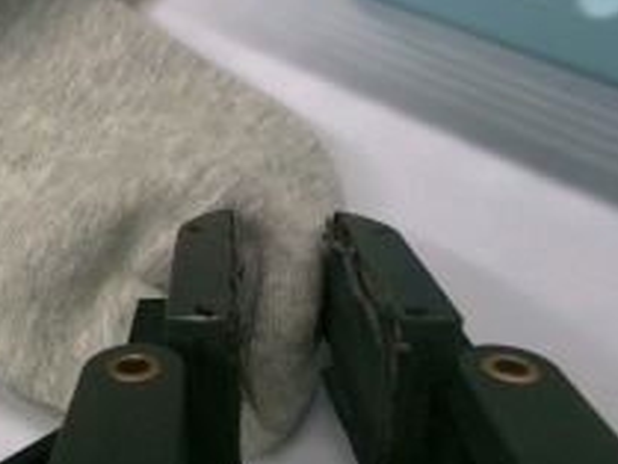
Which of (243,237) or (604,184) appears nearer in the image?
(243,237)

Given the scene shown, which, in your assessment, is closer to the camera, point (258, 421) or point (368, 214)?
point (258, 421)

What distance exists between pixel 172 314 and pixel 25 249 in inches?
1.66

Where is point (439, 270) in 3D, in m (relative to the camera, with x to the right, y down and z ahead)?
(0.024, 0.007, 0.124)

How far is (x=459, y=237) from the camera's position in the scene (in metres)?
0.127

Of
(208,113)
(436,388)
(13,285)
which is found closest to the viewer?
(436,388)

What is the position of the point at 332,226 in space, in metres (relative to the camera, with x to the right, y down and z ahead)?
(0.003, -0.001, 0.098)

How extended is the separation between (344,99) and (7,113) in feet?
0.239

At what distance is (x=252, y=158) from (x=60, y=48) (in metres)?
0.056

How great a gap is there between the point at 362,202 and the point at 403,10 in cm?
5.7

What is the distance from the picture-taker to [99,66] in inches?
5.16

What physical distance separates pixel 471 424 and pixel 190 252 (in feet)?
0.132

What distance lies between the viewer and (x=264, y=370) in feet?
0.299

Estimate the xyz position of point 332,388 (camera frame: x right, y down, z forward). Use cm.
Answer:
(0.3, 2.2, 9.4)

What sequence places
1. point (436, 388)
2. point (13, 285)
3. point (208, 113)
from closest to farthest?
point (436, 388), point (13, 285), point (208, 113)

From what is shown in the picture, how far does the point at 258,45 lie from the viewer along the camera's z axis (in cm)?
15.6

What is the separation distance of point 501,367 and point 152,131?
77 millimetres

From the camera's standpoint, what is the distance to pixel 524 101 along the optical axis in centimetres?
14.3

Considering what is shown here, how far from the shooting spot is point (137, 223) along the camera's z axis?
0.337 ft

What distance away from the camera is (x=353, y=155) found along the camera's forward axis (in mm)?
138

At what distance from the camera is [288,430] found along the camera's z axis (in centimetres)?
9.3

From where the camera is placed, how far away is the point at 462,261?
0.124 m

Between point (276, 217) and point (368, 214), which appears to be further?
point (368, 214)
